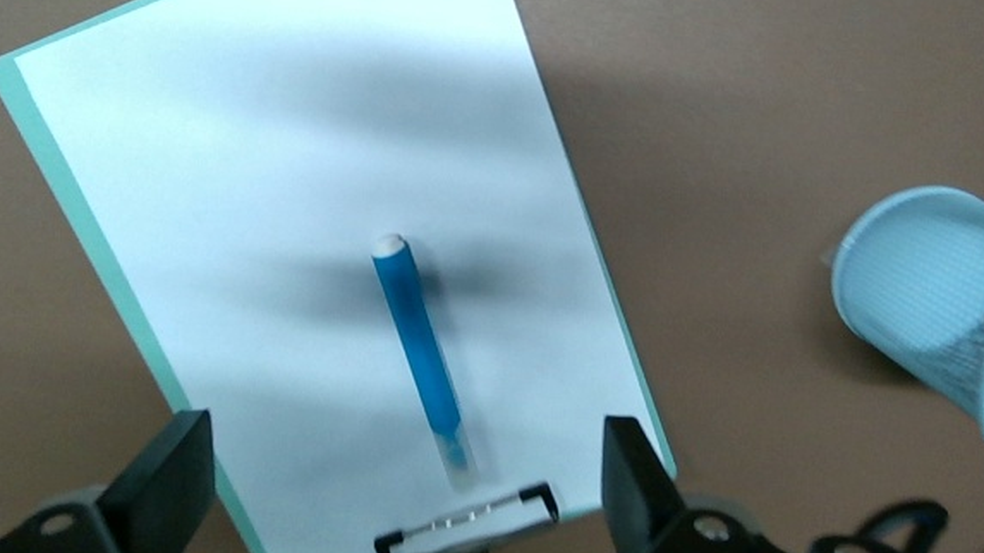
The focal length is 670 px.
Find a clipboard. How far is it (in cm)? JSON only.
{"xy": [334, 91], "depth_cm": 29.0}
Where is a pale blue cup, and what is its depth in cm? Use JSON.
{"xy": [917, 272], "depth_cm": 30.4}
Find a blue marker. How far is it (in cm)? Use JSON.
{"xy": [394, 263], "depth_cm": 29.4}
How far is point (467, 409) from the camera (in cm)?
32.5
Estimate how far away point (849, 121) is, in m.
0.29
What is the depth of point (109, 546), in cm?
10.3
